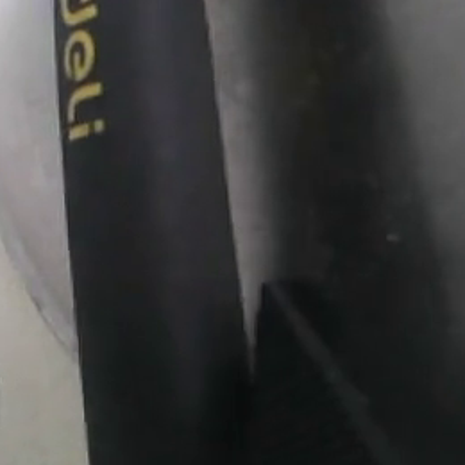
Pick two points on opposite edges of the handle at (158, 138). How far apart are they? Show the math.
Real size ≈ 2.2 cm
Edge pixels: (63, 150), (219, 131)
Apparent size = sqrt((219 - 63)^2 + (150 - 131)^2) = 157 px
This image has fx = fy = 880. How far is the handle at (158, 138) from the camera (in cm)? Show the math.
Depth = focal length * real size / apparent size = 880 * 2.2 / 157 = 12.3 cm
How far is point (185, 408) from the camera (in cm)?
11.2
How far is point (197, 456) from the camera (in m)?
0.11
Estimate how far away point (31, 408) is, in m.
0.21
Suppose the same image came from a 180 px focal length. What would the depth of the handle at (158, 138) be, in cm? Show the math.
Depth = focal length * real size / apparent size = 180 * 2.2 / 157 = 2.5 cm
